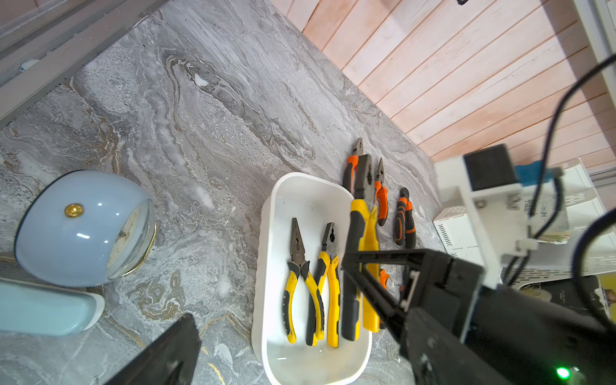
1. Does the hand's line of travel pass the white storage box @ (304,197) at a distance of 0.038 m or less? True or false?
false
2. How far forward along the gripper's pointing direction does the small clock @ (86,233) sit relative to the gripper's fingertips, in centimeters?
About 6.2 cm along the axis.
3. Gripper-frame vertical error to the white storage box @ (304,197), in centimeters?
Move 7.8 cm down.
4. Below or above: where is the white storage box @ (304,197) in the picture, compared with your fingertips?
The white storage box @ (304,197) appears above the fingertips in the picture.
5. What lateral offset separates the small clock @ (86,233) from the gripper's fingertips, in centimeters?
It's 15.2 cm to the left.
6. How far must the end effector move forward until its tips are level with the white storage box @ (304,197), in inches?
About 10.4 in along the axis.
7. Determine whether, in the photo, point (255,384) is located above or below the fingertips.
In the photo, point (255,384) is below the fingertips.
